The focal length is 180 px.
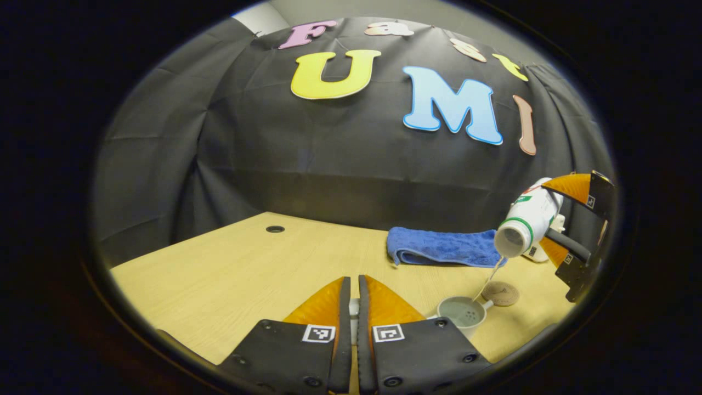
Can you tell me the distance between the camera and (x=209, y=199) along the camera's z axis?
25.14 inches

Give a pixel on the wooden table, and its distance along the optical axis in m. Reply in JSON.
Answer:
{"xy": [219, 274], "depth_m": 0.235}

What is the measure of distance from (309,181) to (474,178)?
65.5cm

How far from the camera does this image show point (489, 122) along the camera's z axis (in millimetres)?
499

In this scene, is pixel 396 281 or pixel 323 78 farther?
pixel 323 78

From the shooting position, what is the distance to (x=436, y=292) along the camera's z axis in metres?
0.271

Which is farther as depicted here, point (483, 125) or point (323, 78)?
point (323, 78)

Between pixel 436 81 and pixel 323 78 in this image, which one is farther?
pixel 323 78

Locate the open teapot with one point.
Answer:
[464,314]

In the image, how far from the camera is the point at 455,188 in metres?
0.592

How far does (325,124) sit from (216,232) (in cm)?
58.5

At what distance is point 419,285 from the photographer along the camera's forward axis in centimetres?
30.4

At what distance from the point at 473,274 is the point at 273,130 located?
88.2cm

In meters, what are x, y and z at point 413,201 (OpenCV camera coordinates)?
(0.215, -0.001, 0.632)

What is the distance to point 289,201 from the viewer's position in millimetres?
716

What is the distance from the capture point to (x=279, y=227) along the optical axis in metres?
0.579

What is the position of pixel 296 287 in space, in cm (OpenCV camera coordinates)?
(-10.1, 17.1, 26.6)

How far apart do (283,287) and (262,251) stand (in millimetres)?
165

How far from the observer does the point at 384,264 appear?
1.305 ft

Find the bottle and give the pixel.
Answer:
(526, 219)
